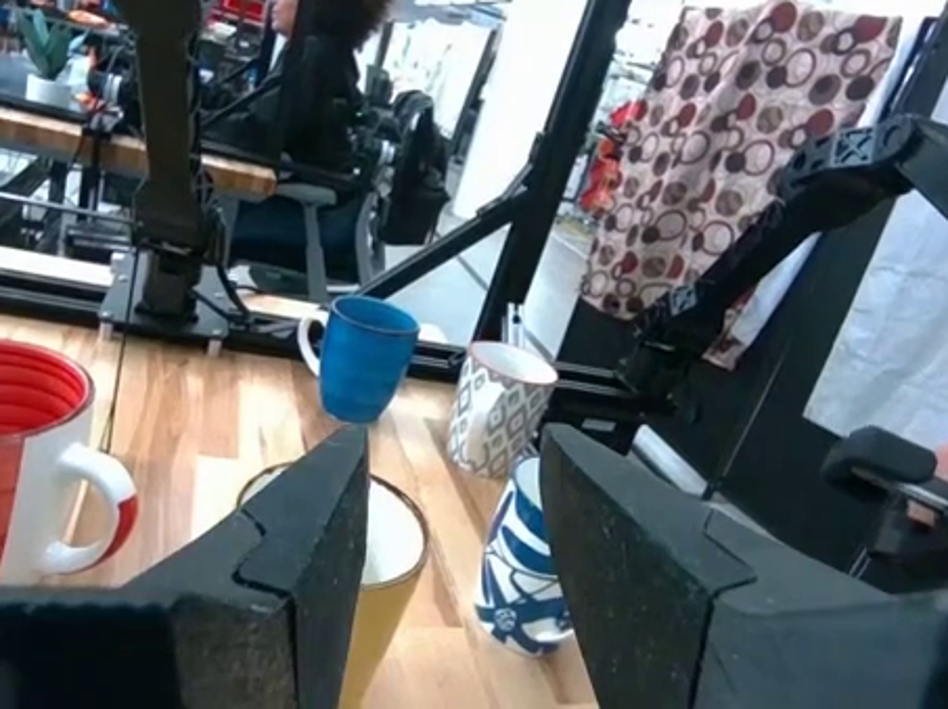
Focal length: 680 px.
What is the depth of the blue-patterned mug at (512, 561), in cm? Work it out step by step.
Actual span ≈ 10.1 cm
Endpoints: (500, 499), (531, 655)
Apparent span = √((531 - 500)² + (655 - 499)²) = 159 px
Distance = focal length × actual span / apparent span = 680 × 10.1 / 159 = 43.2 cm
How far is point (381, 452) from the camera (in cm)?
61.5
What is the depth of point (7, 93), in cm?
165.8
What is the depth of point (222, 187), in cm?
161.9
